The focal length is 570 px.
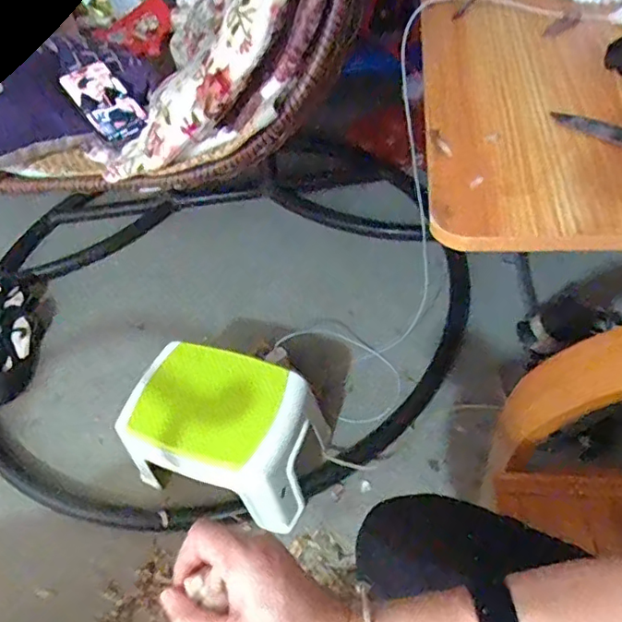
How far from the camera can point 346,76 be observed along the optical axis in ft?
4.98

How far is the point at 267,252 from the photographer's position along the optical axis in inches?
56.03

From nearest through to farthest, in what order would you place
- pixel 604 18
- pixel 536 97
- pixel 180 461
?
pixel 536 97 < pixel 604 18 < pixel 180 461

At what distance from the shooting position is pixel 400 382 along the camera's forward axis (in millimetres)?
1183

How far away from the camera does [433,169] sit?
50.4 cm

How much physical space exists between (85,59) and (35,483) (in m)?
0.76

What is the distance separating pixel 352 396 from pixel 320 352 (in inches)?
4.30

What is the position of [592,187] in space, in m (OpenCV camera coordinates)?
(0.233, -0.102, 0.470)

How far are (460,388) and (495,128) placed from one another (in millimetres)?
650

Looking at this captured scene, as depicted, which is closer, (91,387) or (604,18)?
(604,18)

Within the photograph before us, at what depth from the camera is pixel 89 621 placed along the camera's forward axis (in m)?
0.91

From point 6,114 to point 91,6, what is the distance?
640mm

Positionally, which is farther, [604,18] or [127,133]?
[127,133]

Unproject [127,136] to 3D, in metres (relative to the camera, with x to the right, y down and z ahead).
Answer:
(-0.262, -0.250, 0.810)

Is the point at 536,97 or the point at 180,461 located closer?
the point at 536,97

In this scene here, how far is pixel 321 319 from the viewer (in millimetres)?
1355

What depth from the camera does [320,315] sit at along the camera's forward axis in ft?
4.46

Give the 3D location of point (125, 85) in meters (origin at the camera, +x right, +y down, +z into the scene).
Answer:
(-0.276, -0.337, 0.846)

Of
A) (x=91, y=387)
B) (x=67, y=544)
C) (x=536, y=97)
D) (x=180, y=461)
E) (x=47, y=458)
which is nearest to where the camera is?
(x=536, y=97)

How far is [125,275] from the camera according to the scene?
1.42 metres

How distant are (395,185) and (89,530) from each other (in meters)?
1.12

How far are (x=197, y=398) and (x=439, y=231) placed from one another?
0.61 meters

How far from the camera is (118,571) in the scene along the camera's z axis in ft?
3.14
